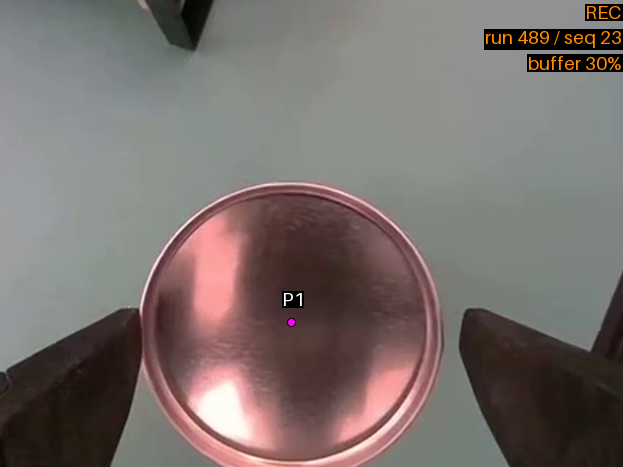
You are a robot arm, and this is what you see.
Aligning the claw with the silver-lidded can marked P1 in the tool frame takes 0.3 cm to the left and 0.5 cm up.
